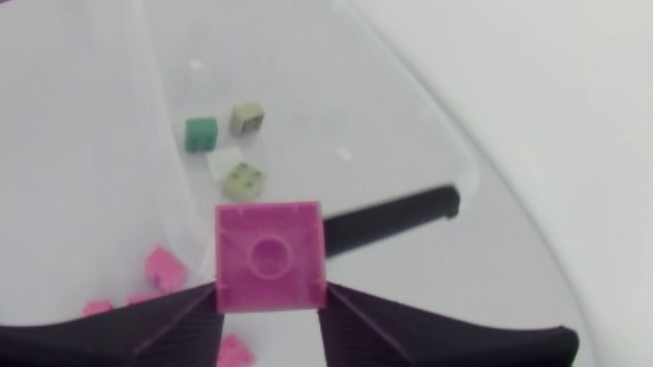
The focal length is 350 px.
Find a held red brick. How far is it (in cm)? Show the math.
Position in the image: (270, 253)
Edges: (268, 202), (272, 311)
Apparent size = √((272 − 268)² + (311 − 202)²) = 109 px
True size ≈ 3.1 cm
Depth = focal length × true size / apparent size = 350 × 3.1 / 109 = 10.0 cm
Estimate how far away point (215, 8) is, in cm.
31.3
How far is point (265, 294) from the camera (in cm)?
9.6
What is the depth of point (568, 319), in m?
0.38
